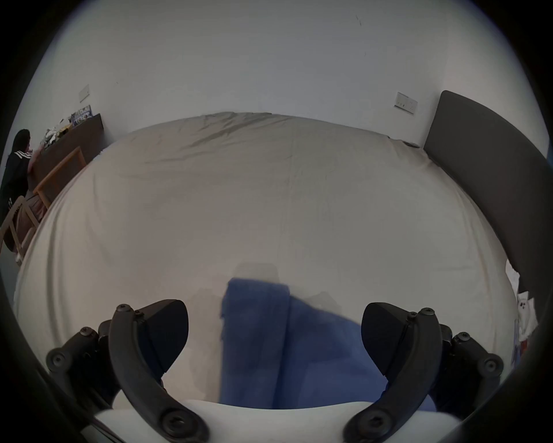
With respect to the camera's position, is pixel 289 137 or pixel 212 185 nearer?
pixel 212 185

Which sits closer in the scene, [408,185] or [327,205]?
[327,205]

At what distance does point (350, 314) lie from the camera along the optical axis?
0.144 metres

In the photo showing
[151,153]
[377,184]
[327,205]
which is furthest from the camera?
[151,153]

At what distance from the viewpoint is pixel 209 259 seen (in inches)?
7.08

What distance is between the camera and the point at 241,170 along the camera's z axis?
1.037ft

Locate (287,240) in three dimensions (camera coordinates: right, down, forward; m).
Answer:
(0.013, 0.023, 0.207)

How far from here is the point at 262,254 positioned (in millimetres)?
190

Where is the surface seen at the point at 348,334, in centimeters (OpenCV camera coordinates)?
(7.2, 11.1, 12.8)

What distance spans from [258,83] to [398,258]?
0.872m

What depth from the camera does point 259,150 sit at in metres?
0.391

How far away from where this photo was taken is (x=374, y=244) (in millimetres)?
209

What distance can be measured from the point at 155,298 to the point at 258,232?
0.152 m

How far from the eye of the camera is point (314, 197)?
0.270m

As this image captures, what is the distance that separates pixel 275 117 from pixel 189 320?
0.799 m

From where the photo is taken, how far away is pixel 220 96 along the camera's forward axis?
63.7cm

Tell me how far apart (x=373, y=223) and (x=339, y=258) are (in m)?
0.102

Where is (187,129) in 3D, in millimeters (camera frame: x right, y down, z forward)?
(-365, -382, 539)

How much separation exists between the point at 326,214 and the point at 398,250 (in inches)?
5.09

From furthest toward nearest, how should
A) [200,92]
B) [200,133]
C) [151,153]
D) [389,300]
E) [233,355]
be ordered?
1. [200,92]
2. [200,133]
3. [151,153]
4. [389,300]
5. [233,355]

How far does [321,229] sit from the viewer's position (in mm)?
223

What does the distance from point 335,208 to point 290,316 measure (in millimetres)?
181

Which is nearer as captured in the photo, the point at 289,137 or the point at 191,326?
the point at 191,326
